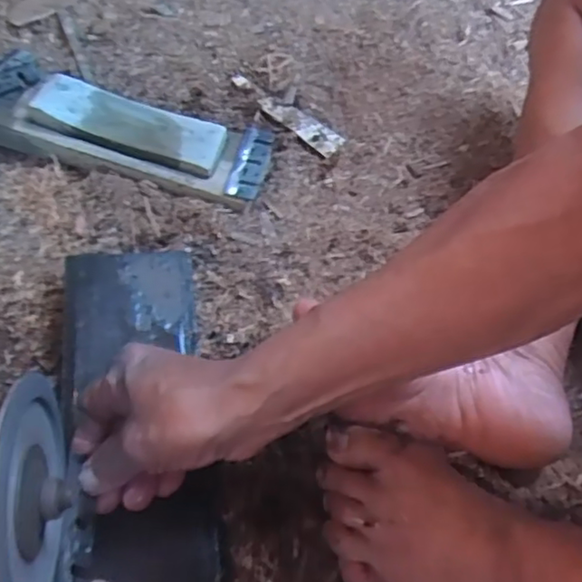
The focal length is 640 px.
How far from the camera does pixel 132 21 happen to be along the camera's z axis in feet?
2.340

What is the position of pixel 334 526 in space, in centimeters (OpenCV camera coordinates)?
(3.0, 16.2, 44.8)

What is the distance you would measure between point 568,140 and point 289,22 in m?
0.514

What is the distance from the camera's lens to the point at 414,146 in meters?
0.645

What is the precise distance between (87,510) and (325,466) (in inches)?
6.50

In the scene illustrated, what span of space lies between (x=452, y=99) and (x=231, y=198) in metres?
0.285

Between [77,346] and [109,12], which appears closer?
[77,346]

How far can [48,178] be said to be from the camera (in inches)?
22.90

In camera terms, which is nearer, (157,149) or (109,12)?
(157,149)

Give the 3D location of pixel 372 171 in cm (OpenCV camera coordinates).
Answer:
(8.0, -11.7, 62.4)

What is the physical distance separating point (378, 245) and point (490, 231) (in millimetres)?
255

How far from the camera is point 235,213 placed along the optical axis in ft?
1.859

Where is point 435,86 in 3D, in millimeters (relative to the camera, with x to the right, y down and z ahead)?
(159, -225, 699)

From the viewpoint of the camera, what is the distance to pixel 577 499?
0.486 m

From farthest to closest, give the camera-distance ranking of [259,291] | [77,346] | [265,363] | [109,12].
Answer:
[109,12], [259,291], [77,346], [265,363]

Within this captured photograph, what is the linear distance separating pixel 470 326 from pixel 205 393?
14.4cm

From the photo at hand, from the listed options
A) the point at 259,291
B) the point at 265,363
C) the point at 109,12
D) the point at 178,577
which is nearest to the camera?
the point at 265,363

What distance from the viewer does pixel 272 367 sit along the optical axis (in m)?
0.343

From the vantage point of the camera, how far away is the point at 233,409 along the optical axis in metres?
0.344

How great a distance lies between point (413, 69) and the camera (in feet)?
2.320

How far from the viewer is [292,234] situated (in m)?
0.578

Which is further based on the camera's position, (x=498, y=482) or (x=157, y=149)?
(x=157, y=149)

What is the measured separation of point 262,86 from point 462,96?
217mm
